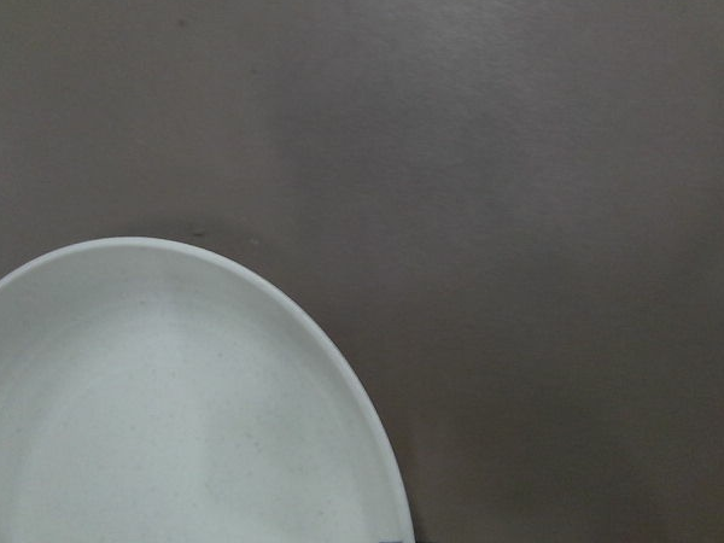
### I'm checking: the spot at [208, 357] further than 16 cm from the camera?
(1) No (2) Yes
(2)

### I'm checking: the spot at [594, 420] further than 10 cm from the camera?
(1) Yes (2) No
(1)

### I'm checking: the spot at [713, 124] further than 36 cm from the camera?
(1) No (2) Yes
(1)

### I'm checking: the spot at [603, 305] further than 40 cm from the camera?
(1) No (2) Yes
(1)

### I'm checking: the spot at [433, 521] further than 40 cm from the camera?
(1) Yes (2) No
(2)

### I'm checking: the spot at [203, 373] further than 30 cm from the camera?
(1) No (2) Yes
(1)

